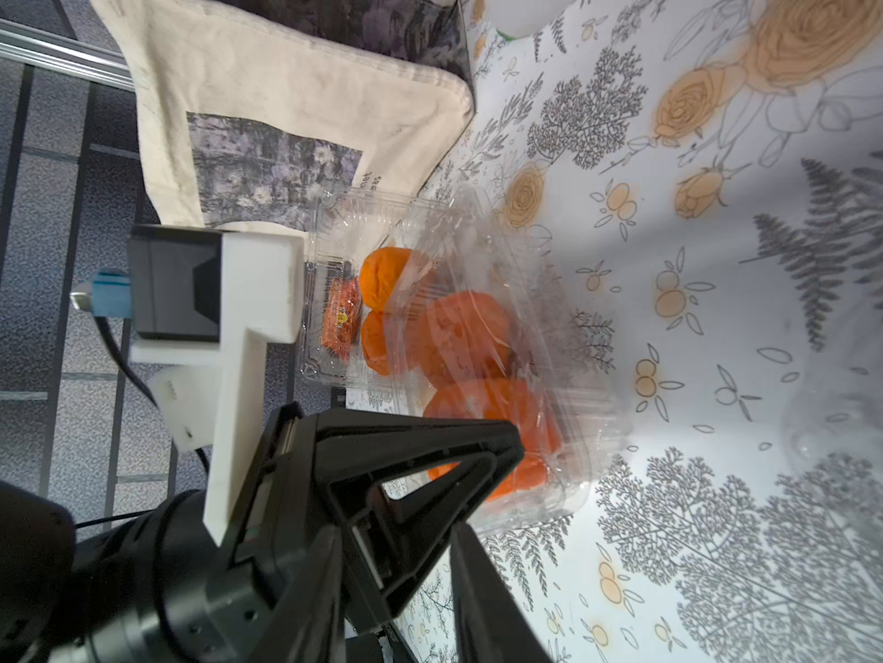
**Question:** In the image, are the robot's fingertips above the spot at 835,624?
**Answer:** yes

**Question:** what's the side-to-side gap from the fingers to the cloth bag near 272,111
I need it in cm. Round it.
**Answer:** left by 11

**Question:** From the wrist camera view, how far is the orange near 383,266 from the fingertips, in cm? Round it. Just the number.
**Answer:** 26

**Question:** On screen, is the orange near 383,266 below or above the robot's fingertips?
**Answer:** above

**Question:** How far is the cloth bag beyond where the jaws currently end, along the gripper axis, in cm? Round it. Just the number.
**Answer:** 33

